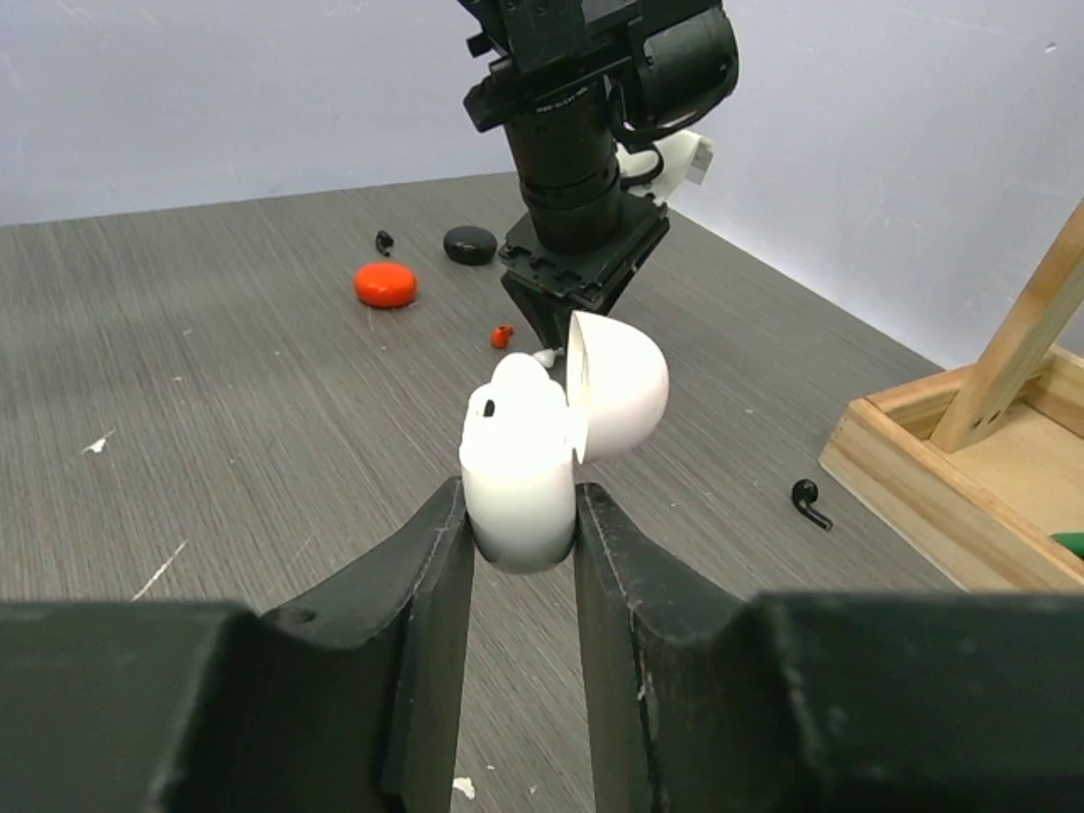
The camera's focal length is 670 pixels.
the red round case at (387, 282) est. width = 5 cm.
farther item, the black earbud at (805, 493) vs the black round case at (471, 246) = The black round case.
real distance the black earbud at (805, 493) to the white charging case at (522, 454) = 33 cm.
